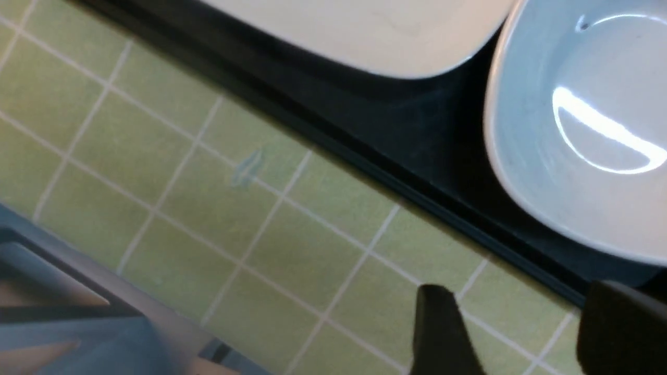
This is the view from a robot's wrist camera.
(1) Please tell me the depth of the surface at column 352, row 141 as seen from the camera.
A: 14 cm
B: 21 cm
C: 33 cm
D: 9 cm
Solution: B
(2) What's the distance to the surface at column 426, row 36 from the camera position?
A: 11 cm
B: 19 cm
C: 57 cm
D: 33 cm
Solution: B
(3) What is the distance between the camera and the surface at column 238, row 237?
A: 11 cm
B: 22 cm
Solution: B
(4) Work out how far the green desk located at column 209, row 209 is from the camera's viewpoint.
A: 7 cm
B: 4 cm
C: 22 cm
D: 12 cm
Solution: C
